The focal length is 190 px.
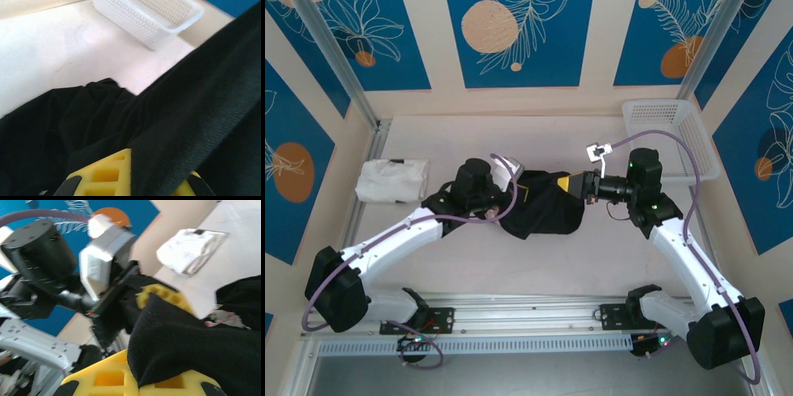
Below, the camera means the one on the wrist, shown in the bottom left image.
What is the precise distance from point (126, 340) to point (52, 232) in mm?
513

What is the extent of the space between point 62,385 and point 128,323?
15.2 cm

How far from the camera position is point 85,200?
26.27 inches

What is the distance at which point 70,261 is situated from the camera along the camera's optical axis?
0.229 metres

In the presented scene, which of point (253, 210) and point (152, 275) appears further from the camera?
point (152, 275)

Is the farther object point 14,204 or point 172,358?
point 14,204

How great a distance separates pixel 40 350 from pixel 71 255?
34.2cm

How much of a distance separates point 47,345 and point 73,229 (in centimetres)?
41.6

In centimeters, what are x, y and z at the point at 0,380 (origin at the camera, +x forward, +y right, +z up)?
(125.5, -81.6, -51.6)

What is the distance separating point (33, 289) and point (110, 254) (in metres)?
0.147

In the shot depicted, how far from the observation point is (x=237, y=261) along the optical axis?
484 millimetres

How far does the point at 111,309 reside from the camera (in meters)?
0.198

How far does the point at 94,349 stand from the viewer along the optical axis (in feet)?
1.771

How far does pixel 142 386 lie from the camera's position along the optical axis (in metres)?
0.063

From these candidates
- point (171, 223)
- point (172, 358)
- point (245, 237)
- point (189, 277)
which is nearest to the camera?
point (172, 358)

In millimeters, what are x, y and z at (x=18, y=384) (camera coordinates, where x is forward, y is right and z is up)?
(1216, -685, -532)

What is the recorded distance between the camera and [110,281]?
205 mm

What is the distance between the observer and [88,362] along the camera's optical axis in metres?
0.512

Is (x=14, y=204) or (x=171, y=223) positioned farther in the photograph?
(x=171, y=223)

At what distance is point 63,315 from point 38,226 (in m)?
0.632

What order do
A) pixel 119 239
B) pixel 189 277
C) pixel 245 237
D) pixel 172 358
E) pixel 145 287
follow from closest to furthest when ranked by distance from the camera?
pixel 172 358 < pixel 119 239 < pixel 145 287 < pixel 245 237 < pixel 189 277

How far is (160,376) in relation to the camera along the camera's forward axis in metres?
0.071

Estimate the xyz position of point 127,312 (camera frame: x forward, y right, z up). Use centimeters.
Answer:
(19.9, -0.3, -1.5)
